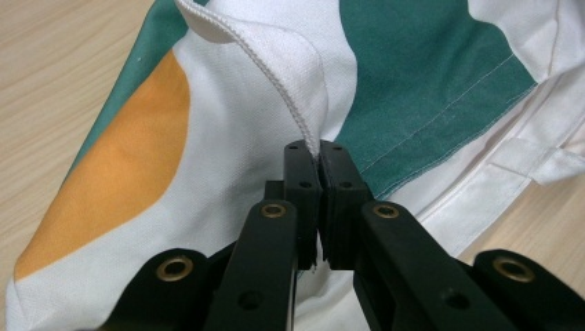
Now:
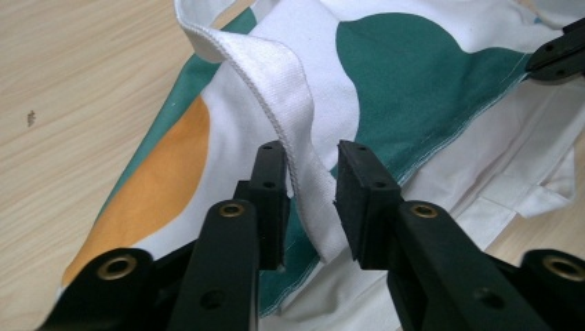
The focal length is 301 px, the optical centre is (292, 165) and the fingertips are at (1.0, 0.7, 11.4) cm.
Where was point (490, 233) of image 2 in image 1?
[501, 203]
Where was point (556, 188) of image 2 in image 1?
[579, 150]
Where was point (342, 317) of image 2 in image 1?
[330, 303]
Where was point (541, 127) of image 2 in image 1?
[562, 85]
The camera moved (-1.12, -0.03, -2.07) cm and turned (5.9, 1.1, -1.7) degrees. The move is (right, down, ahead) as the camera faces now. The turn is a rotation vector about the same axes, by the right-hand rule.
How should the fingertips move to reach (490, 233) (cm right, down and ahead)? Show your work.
Match in image 1: (501, 203)
Lens distortion: small
Without the rotation = (501, 203) rotated by (-5.9, -1.1, 1.7) degrees = (495, 240)
Shift in y = 240 - 233 = 7 px, too small to triangulate
Depth by eye ≈ 19.1 cm
Right of the camera ≈ 12.7 cm
Down from the camera ≈ 4.4 cm
From the fingertips = (right, down, depth) - fingertips = (12.7, 4.4, 19.1) - (1.0, 0.7, 11.4) = (11.7, 3.7, 7.7) cm
Would the fingertips close on that exact spot? no
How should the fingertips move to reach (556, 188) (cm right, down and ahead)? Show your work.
Match in image 1: (579, 150)
Lens distortion: small, but the parallax is too slight for a reliable depth
Depth by eye ≈ 22.8 cm
Right of the camera ≈ 20.3 cm
Down from the camera ≈ 1.7 cm
From the fingertips = (right, down, depth) - fingertips = (20.3, 1.7, 22.8) - (1.0, 0.7, 11.4) = (19.3, 1.0, 11.4) cm
Would the fingertips close on that exact spot? no
